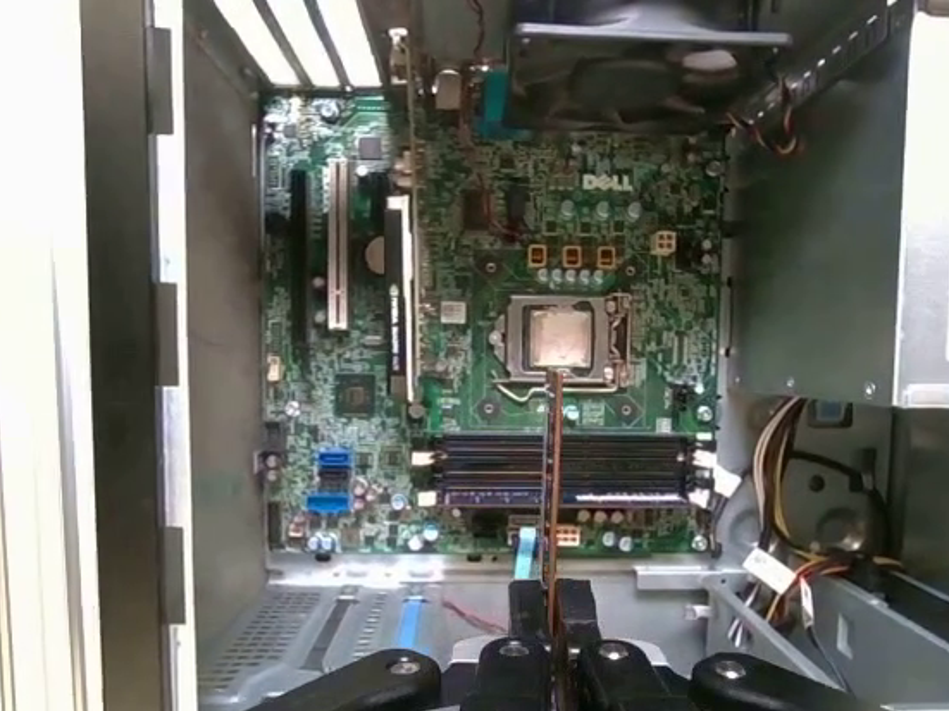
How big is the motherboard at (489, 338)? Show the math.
True span ~ 24.3 cm
Opposite edges: (485, 557), (495, 78)
Apparent span = sqrt((495 - 485)**2 + (557 - 78)**2) = 479 px
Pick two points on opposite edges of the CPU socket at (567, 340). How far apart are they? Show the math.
True span ~ 7.4 cm
Opposite edges: (491, 340), (627, 340)
Apparent span = 627 - 491 = 136 px
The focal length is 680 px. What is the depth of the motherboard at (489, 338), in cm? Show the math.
Depth = focal length * true span / apparent span = 680 * 24.3 / 479 = 34.5 cm
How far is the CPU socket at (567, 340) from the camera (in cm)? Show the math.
Depth = focal length * true span / apparent span = 680 * 7.4 / 136 = 37.0 cm
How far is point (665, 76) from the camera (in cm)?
25.4
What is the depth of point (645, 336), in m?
0.371
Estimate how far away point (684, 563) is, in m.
0.392
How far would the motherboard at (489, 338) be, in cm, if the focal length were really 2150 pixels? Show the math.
Depth = focal length * true span / apparent span = 2150 * 24.3 / 479 = 109.1 cm
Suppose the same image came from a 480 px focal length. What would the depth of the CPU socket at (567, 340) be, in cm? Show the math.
Depth = focal length * true span / apparent span = 480 * 7.4 / 136 = 26.1 cm
